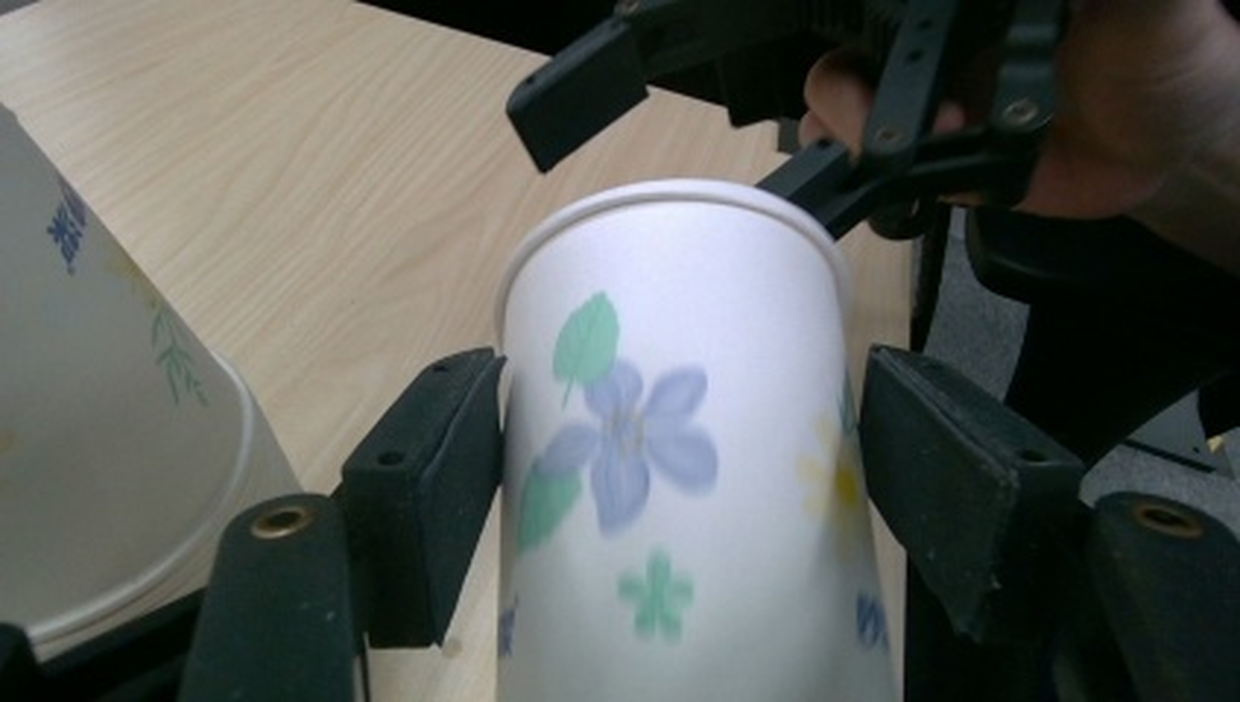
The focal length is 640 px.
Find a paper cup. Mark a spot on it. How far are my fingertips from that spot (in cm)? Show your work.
Where the fingertips would meet: at (674, 393), depth ≈ 11.4 cm
Paper cup: at (691, 577), depth ≈ 6.6 cm
Forward = object depth - fingertip depth = 6.6 - 11.4 = -4.8 cm
Right of the fingertips ≈ -0.2 cm
Down from the fingertips ≈ 1.6 cm
Total distance = √(forward² + right² + down²) = √((-4.8)² + (-0.2)² + 1.6²) = 5.1 cm
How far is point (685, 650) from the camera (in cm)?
6.3
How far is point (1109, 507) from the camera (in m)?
0.063
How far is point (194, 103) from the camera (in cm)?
37.6
